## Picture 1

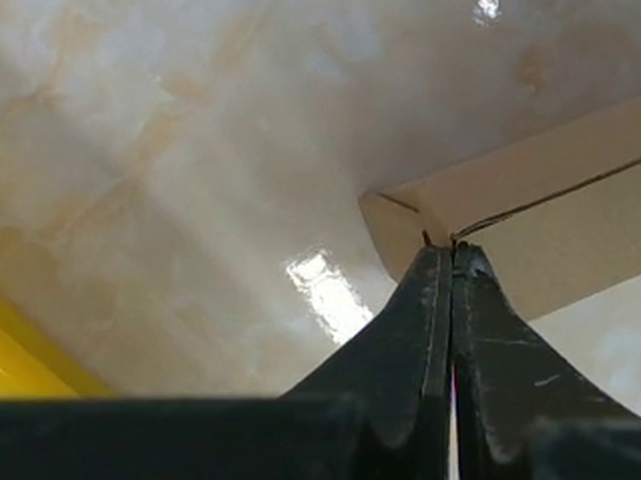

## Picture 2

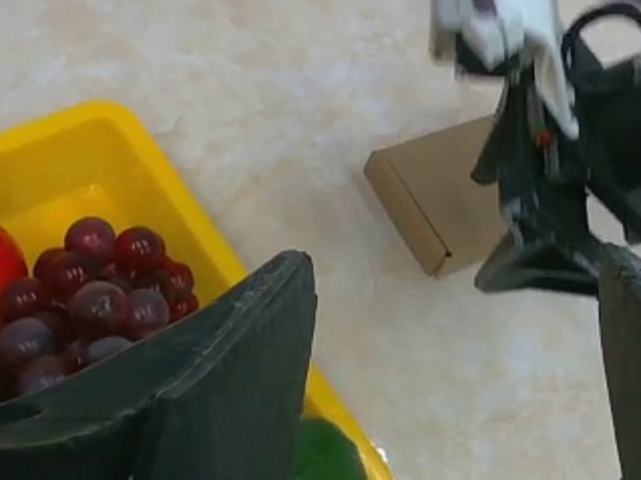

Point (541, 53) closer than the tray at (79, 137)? Yes.
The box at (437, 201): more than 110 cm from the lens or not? No.
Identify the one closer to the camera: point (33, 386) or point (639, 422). Point (639, 422).
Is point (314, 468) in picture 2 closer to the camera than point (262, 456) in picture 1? No.
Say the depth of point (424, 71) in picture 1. ~23.0 cm.
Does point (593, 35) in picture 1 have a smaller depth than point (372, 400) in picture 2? Yes.
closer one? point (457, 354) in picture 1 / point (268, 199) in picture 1 Point (457, 354) in picture 1.
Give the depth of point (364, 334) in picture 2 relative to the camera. ~45.9 cm.
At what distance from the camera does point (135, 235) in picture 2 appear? ~37.1 cm.
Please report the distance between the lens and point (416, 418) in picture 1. ~7.2 cm.
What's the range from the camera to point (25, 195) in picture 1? ~22.5 cm.
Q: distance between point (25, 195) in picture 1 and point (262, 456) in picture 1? ~20.6 cm.
